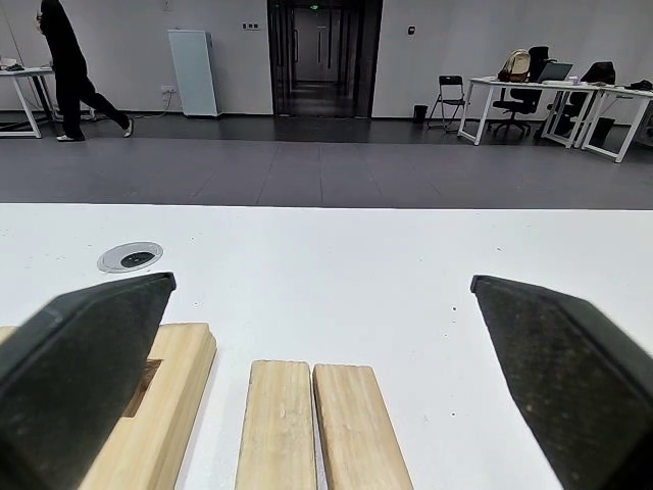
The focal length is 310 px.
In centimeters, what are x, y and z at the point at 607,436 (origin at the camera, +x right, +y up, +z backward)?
(4.7, -2.9, -5.1)

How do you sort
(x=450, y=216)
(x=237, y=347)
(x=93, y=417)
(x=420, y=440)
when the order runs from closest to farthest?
(x=93, y=417) < (x=420, y=440) < (x=237, y=347) < (x=450, y=216)

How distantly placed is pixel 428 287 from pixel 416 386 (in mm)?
120

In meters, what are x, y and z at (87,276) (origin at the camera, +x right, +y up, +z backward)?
(-0.237, -0.013, -0.309)

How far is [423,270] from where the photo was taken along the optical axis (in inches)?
13.20

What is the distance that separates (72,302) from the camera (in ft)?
0.201

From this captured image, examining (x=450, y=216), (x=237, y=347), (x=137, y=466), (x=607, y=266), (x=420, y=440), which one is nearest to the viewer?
(x=137, y=466)

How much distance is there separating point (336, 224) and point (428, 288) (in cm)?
16.2

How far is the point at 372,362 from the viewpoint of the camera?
0.230 metres

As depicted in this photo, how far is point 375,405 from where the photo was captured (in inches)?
6.83

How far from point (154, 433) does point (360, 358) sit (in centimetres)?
13.7

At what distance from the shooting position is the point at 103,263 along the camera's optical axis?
326mm

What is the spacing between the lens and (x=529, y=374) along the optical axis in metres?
0.071

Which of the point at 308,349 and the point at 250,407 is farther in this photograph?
the point at 308,349

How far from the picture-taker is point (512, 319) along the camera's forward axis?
7.6 centimetres

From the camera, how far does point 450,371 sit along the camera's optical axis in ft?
0.742

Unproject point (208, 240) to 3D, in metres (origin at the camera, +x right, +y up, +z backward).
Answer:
(-0.140, 0.027, -0.373)

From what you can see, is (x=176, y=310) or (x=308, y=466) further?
(x=176, y=310)

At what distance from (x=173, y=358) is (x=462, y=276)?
279 mm

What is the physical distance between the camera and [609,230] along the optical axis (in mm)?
427

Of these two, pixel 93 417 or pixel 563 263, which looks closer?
pixel 93 417

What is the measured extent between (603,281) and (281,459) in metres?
0.372

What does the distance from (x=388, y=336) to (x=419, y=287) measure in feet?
0.259
